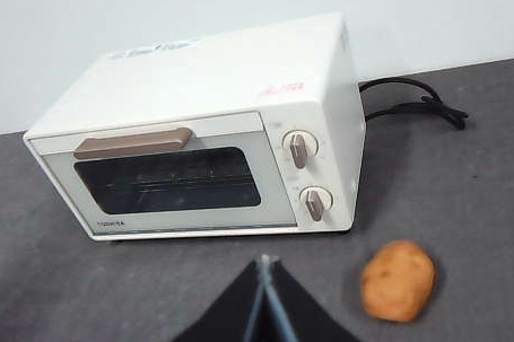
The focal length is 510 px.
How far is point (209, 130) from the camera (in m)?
0.529
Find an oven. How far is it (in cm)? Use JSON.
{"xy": [205, 134], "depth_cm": 53.4}
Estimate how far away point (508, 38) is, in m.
0.802
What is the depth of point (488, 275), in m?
0.517
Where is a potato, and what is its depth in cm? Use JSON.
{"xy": [399, 281], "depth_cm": 47.8}
